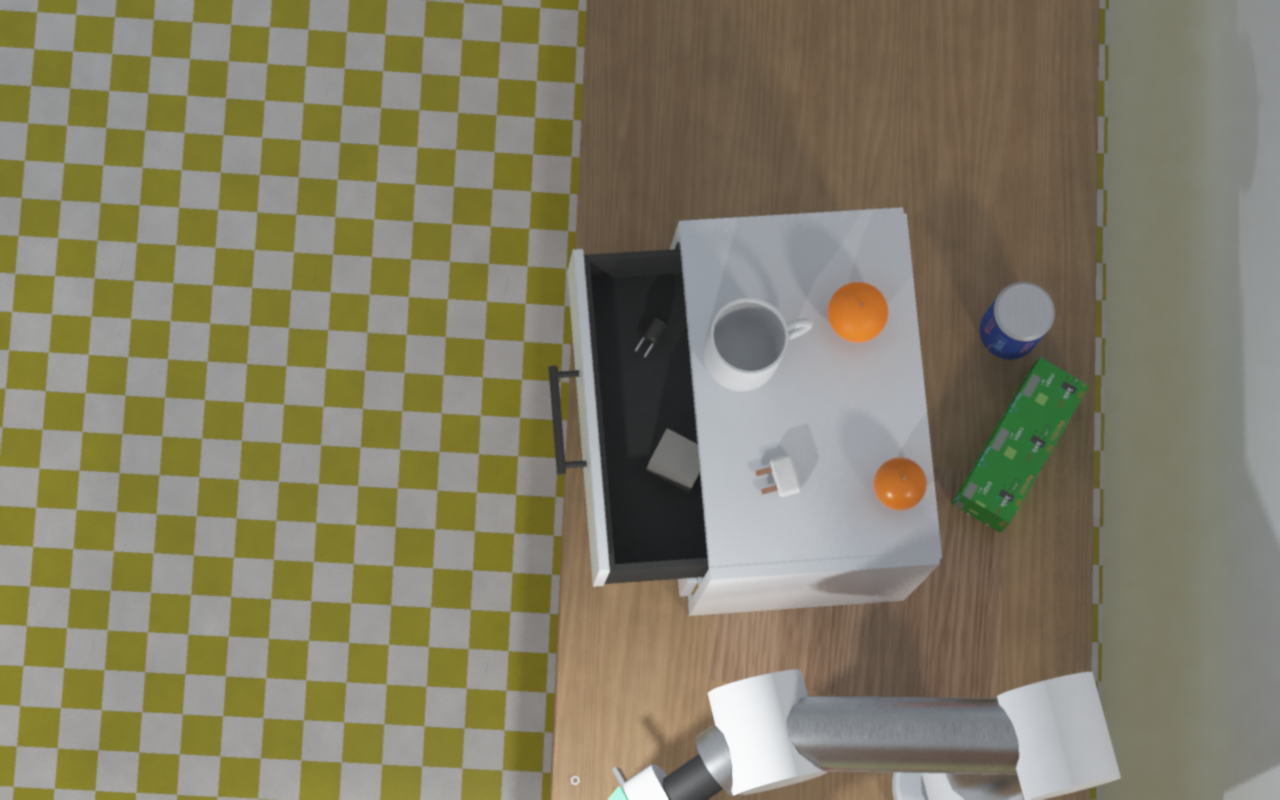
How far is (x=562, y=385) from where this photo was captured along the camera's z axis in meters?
4.821

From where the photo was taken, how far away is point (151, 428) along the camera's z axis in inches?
187.44

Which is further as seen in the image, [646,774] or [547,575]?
[547,575]

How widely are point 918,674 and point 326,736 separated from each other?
3.190ft

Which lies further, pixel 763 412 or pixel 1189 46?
pixel 1189 46

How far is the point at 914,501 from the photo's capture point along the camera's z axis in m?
3.840

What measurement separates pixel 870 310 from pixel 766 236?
0.163 m

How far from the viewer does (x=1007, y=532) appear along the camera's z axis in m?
4.156

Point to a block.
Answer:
(676, 460)

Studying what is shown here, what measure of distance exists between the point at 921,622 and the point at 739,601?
24.8cm

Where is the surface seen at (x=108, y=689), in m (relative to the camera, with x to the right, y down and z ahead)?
(-0.733, 0.399, 4.678)

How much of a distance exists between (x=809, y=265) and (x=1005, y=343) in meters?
0.330

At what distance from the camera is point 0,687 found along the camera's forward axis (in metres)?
4.667

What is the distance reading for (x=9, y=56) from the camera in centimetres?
486.0

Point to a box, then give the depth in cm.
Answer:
(1020, 444), 411.1 cm

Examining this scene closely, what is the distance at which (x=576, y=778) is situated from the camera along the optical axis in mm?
4050

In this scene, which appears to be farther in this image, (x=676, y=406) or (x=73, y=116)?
(x=73, y=116)

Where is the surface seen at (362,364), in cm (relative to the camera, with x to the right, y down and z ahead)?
(-39.3, -5.0, 480.5)

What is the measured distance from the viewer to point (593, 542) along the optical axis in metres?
3.908
